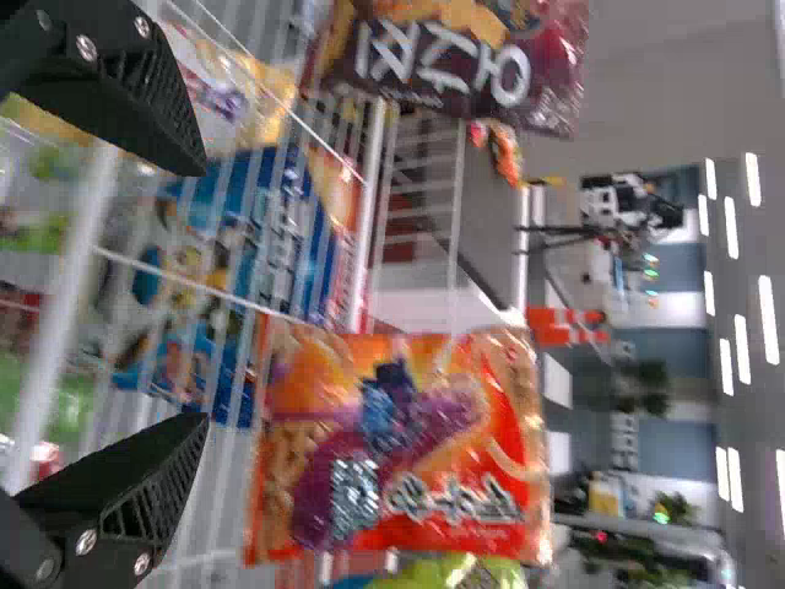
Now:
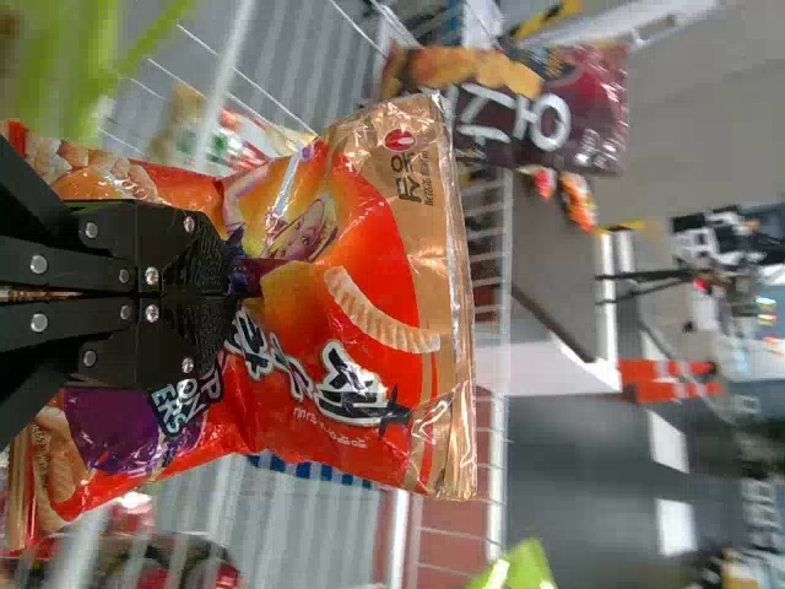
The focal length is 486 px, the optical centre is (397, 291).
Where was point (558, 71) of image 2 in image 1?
[523, 22]
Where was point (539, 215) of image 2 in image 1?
[470, 164]
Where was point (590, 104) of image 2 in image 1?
[550, 63]
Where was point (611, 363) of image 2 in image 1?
[520, 311]
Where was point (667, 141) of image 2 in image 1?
[592, 101]
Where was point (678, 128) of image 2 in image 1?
[604, 89]
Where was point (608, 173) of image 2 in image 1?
[557, 135]
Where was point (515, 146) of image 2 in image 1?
[474, 98]
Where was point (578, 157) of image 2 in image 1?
[534, 116]
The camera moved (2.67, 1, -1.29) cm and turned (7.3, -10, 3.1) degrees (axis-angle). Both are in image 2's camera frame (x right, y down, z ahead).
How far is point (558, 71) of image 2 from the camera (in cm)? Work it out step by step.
Same point in image 1: (523, 22)
Lens distortion: small
Corrected for the turn = (523, 22) rotated by (-7.3, 10, -3.1) degrees = (594, 77)
Shift in x = 594 - 558 = 36 px
Pixels from centre = 594 - 397 = 197 px
Depth = (focal length * move right - pixels from centre * move ahead) / shift = (486 * 2.67 - 197 * (-1.29)) / 36 = (1297.62 - (-254.13)) / 36 = 1551.75 / 36 = 43.1 cm
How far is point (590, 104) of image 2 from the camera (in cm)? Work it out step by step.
Same point in image 1: (550, 63)
Lens distortion: small
Corrected for the turn = (550, 63) rotated by (-7.3, 10, -3.1) degrees = (627, 112)
Shift in x = 627 - 590 = 37 px
Pixels from centre = 627 - 397 = 230 px
Depth = (focal length * move right - pixels from centre * move ahead) / shift = (486 * 2.67 - 230 * (-1.29)) / 37 = (1297.62 - (-296.7)) / 37 = 1594.32 / 37 = 43.1 cm
